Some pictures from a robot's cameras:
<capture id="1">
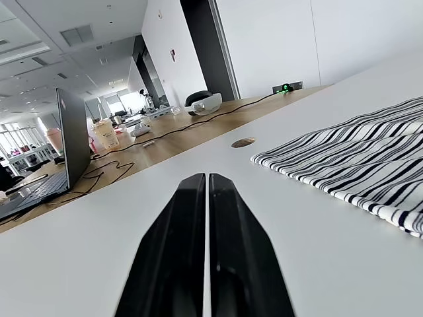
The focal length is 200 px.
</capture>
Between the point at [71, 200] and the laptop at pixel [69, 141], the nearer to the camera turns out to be the point at [71, 200].
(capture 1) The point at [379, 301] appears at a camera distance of 4 inches.
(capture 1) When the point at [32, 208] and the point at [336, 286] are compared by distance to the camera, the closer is the point at [336, 286].
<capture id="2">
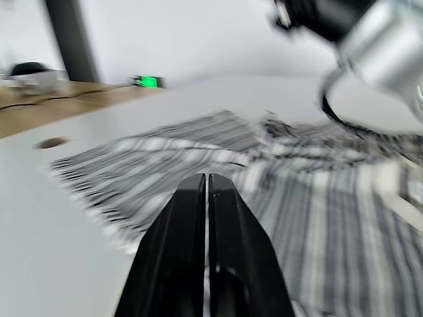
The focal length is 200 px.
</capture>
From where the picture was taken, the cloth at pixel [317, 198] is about 8 inches away.
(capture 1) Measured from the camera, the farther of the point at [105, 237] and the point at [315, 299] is the point at [105, 237].
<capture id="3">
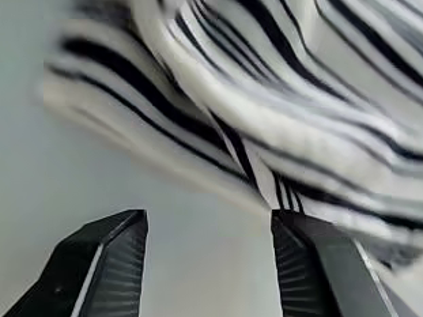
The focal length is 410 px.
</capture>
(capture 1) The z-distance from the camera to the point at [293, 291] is 5 inches.
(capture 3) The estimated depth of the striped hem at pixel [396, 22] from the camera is 5 inches.
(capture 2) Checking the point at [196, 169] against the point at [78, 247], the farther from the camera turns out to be the point at [196, 169].
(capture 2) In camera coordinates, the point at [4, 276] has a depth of 5 inches.
